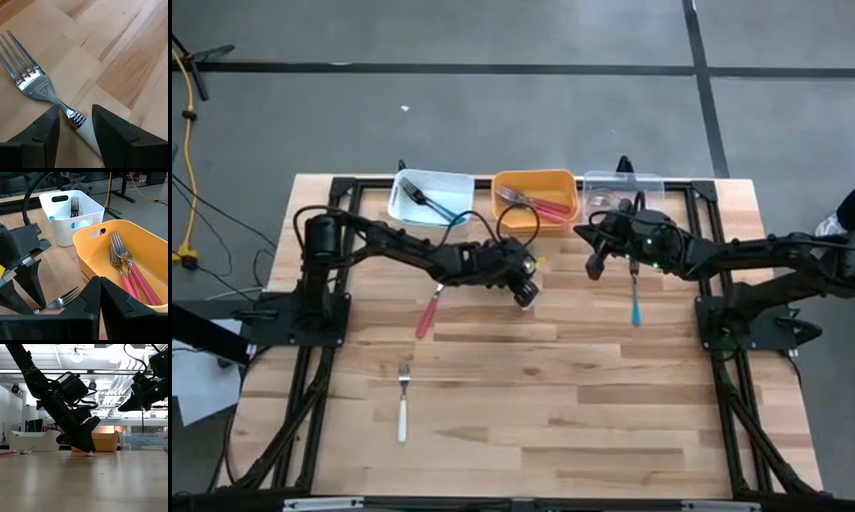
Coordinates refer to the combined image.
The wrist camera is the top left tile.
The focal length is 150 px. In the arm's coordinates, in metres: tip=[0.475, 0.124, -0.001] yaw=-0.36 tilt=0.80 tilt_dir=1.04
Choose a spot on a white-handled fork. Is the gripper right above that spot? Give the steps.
White-handled fork: pixel (30, 84)
Spot straight below the gripper: (77, 112)
Offset right in the image ≈ -0.035 m
Offset up in the image ≈ 0.020 m
Image right, in the arm's axes = (cos(yaw), sin(yaw)) = (cos(-0.36), sin(-0.36)) = (0.936, -0.352)
Image up, in the arm's axes = (-sin(yaw), cos(yaw)) = (0.352, 0.936)
Move = offset right × image right + offset up × image up = -0.035 × (0.936, -0.352) + 0.020 × (0.352, 0.936) = (-0.026, 0.031) m
Goal = tip + move = (0.475, 0.124) + (-0.026, 0.031) = (0.449, 0.155) m
Length of the move = √((-0.026)² + 0.031²) = 0.040 m
Lined up (within 0.02 m)? 0.040 ≥ 0.02, so no
